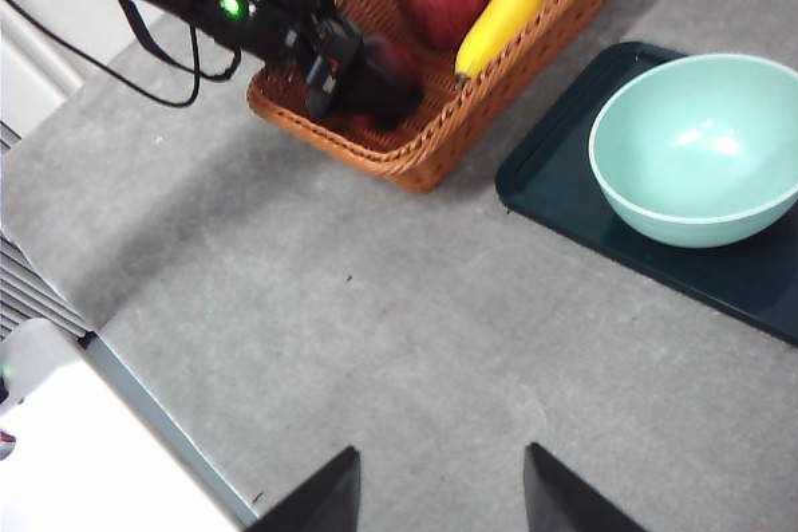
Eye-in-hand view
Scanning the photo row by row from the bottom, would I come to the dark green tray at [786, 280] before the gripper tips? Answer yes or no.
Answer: no
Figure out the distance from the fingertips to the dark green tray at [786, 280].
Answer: ~286 mm
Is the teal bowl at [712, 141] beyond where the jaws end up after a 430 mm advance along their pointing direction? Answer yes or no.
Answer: no
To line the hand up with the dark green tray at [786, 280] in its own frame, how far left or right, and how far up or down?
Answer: 189 mm right, 28 mm down
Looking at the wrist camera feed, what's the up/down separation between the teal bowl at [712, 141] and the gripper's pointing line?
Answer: 39 mm up
